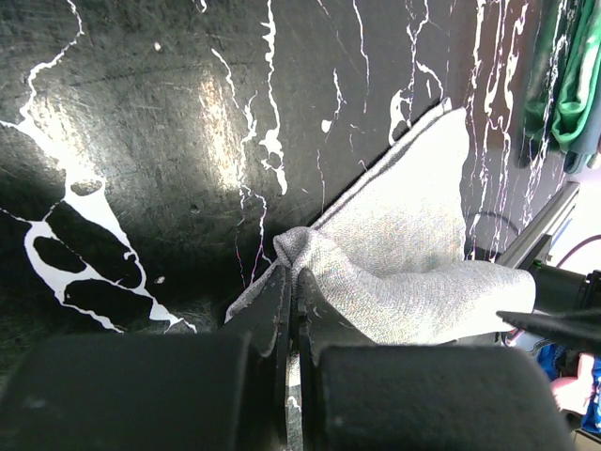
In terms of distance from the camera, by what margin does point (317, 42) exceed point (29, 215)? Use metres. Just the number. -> 0.053
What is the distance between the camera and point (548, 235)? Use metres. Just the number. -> 0.538
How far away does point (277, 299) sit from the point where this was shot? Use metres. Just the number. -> 0.107
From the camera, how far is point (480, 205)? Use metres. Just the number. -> 0.320
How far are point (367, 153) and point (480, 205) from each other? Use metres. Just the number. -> 0.184
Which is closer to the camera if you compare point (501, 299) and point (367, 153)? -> point (367, 153)
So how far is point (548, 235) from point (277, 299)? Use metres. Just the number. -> 0.570
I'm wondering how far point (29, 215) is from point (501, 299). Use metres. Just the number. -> 0.263
